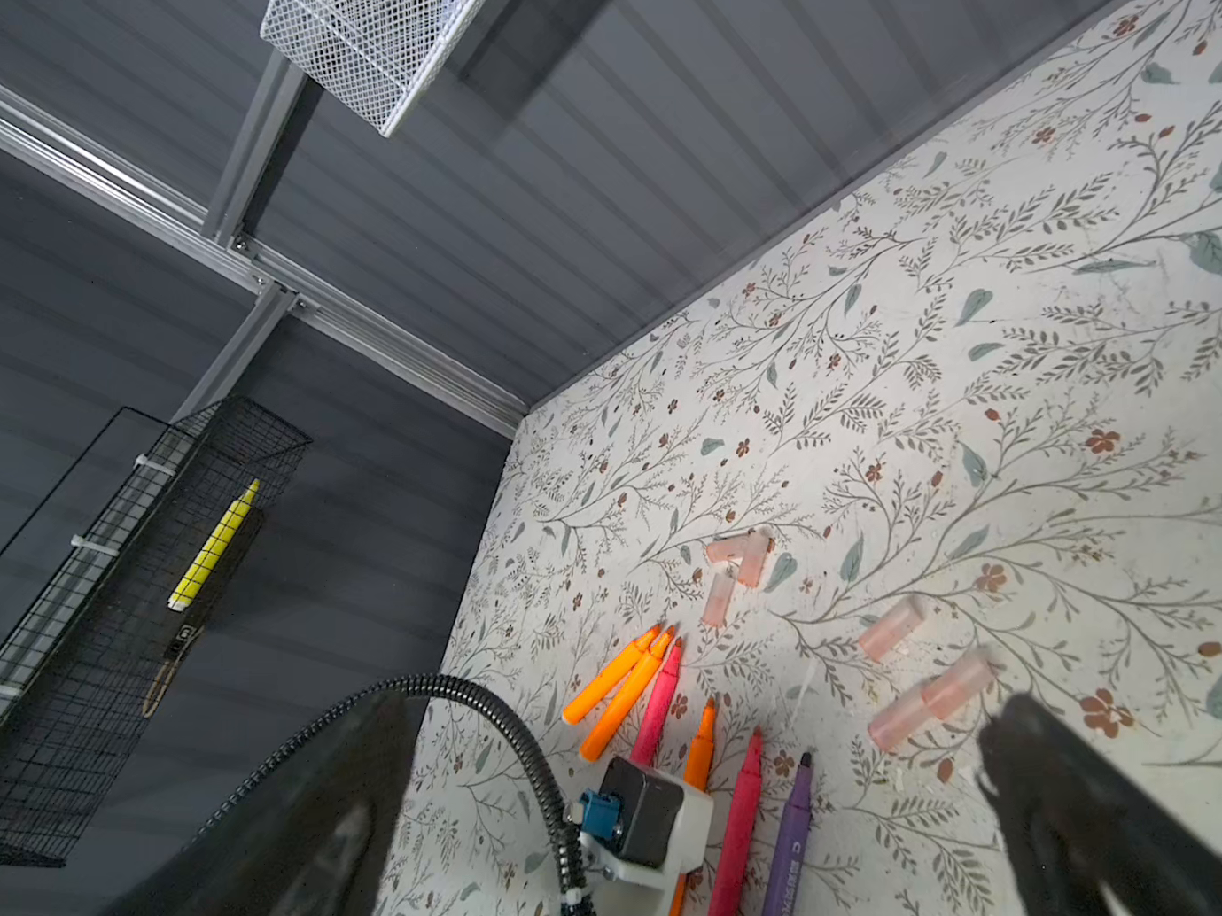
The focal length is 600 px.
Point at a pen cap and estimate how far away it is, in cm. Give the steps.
Position in the image: (905, 616)
Endpoints: (864, 653), (919, 602)
Span in pixels = √((919 - 864)² + (653 - 602)²) = 75 px
Physical span ≈ 4.2 cm
Distance = focal length · physical span / span in pixels = 600 · 4.2 / 75 = 33.6 cm
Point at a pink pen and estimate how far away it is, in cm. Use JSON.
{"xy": [663, 690], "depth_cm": 44.7}
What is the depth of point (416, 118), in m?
0.643
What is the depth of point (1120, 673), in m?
0.265
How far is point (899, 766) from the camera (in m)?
0.312
